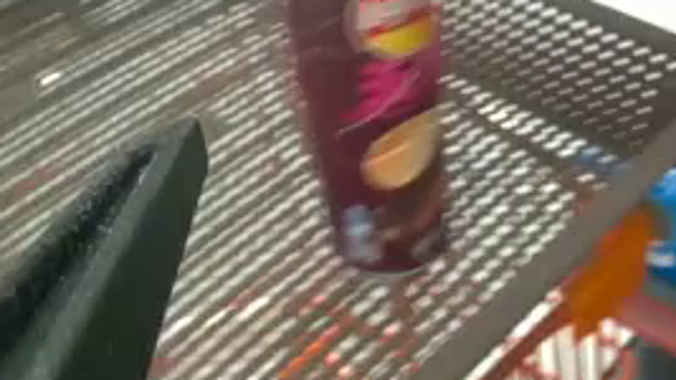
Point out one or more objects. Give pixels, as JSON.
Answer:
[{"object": "chip can", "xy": [368, 72]}]

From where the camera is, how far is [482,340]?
33.2 cm

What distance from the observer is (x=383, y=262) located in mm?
437

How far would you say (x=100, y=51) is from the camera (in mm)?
632

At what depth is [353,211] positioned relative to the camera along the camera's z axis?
0.411 m

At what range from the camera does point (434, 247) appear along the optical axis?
43.9 cm

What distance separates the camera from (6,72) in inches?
24.61
